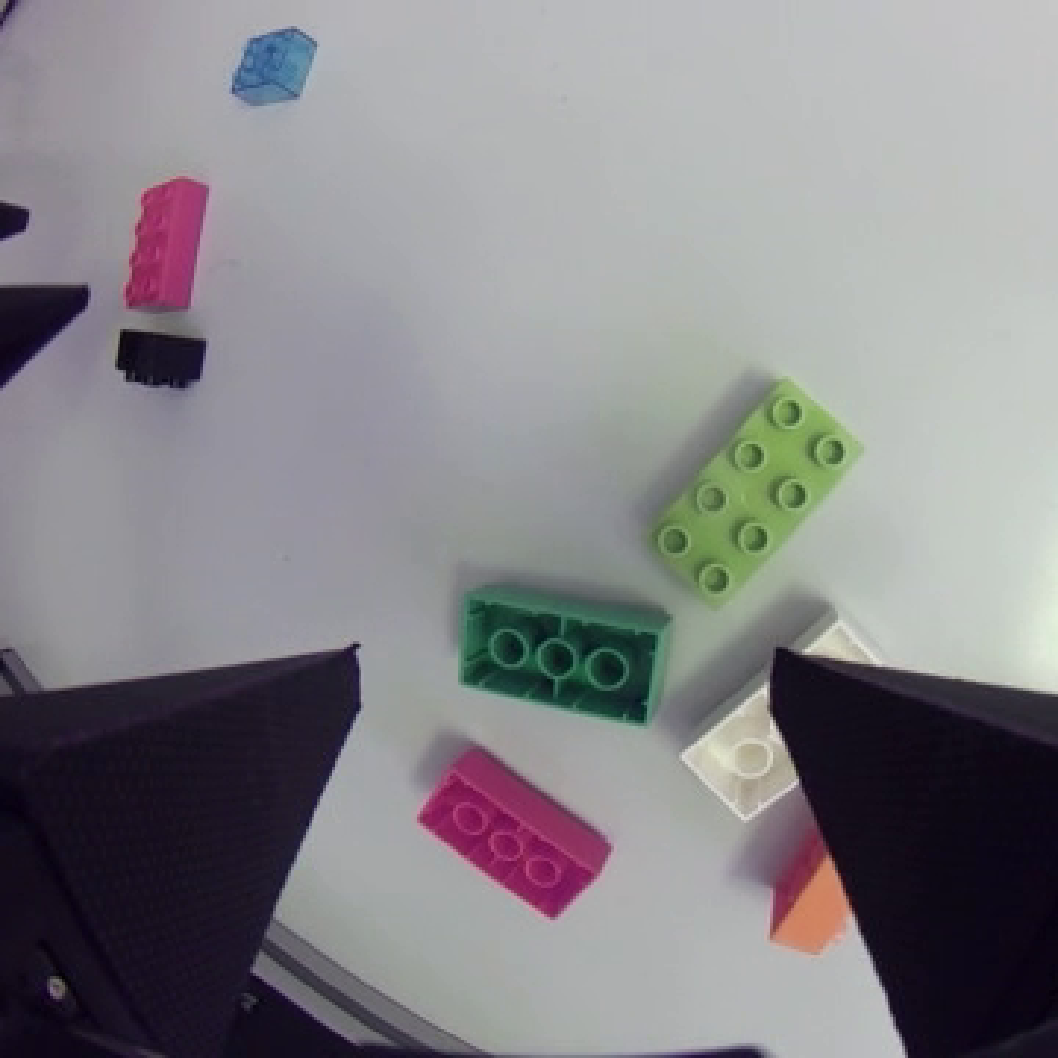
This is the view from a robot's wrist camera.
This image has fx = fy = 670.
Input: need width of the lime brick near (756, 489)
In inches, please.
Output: I'd say 1.2 in.
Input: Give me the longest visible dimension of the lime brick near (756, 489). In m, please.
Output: Probably 0.061 m.
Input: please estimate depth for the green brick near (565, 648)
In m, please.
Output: Maybe 0.208 m.
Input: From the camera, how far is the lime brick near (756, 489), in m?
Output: The camera is 0.181 m from the lime brick near (756, 489).
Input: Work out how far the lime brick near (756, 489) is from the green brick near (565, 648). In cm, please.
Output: ~7.8 cm
